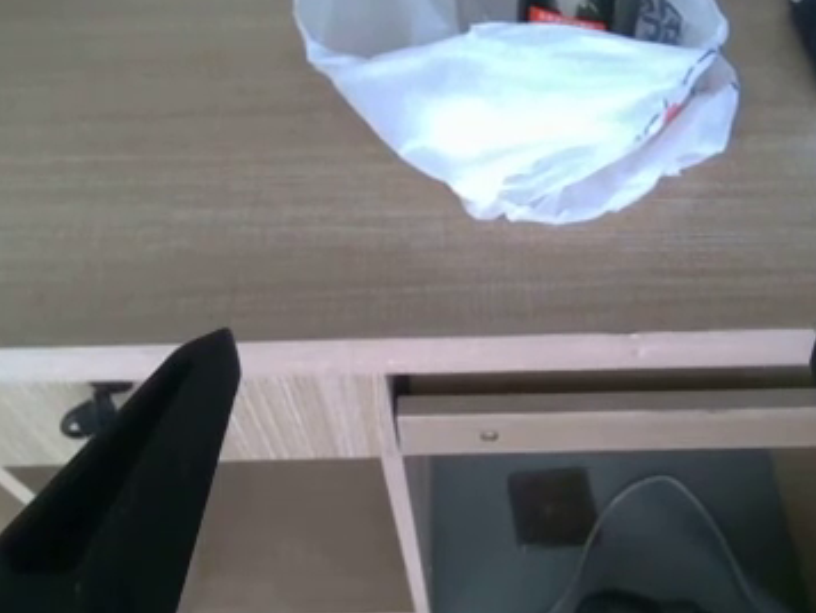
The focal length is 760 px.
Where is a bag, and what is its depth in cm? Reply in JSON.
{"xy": [547, 115], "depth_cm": 33.5}
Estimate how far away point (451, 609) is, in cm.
93.6
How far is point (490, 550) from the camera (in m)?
0.98
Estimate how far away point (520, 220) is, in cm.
37.6
